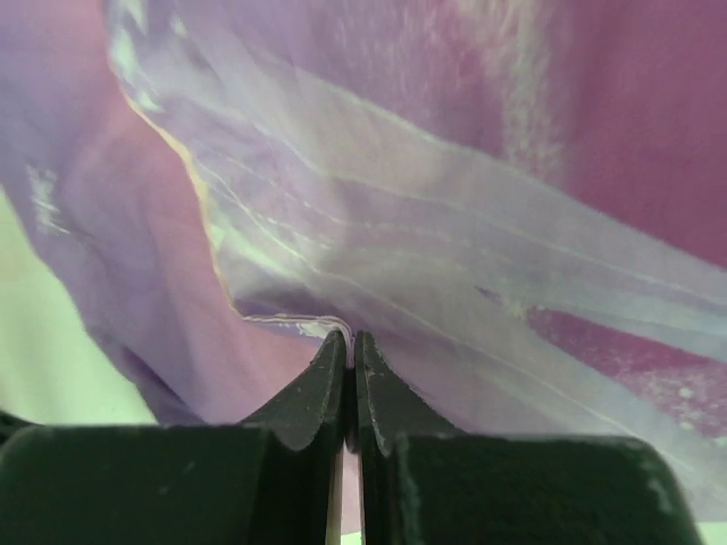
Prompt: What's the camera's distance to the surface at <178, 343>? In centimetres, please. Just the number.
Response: 23.9

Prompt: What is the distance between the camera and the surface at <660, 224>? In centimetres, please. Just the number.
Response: 12.1

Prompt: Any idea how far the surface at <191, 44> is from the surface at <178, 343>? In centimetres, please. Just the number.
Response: 14.7

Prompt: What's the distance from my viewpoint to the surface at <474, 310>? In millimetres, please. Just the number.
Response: 151

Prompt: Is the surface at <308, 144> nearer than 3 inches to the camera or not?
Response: No.

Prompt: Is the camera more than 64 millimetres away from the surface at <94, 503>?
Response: No.

